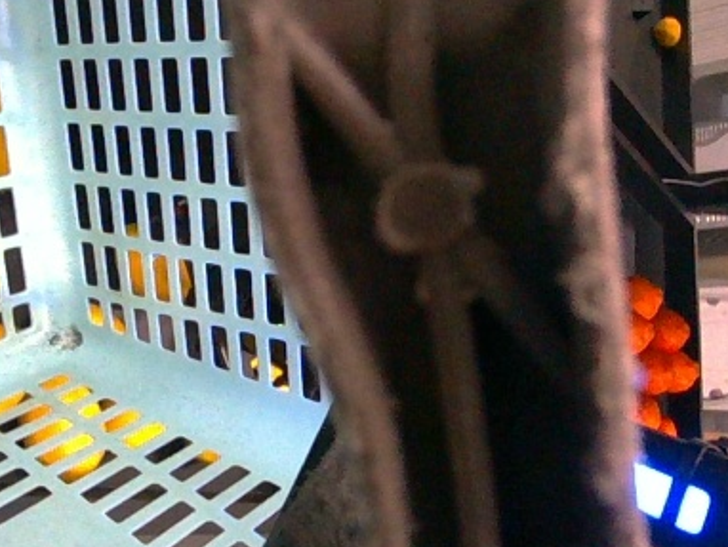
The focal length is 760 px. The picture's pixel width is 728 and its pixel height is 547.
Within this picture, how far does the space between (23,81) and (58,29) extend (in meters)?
0.027

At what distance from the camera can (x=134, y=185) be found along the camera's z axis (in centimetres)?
32.0

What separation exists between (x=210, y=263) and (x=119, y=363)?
72 mm

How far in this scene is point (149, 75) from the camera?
296 millimetres

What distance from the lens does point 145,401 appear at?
12.67 inches

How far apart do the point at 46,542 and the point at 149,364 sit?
9.7 cm

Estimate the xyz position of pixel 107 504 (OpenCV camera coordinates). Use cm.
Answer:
(-9.4, 8.4, 27.5)

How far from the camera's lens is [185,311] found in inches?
12.93

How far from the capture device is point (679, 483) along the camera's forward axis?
13.19 inches

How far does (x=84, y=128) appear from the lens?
1.013ft

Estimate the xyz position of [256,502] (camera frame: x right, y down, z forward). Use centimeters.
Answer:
(-3.9, 8.3, 27.8)

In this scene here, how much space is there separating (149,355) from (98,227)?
6.3 cm

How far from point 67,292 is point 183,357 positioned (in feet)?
0.225

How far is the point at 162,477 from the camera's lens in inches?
11.29

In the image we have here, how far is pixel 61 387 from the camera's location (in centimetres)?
32.7

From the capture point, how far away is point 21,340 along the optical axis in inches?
13.65

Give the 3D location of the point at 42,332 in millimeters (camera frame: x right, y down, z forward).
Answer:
(-152, 28, 352)

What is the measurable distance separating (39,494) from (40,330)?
8.3cm
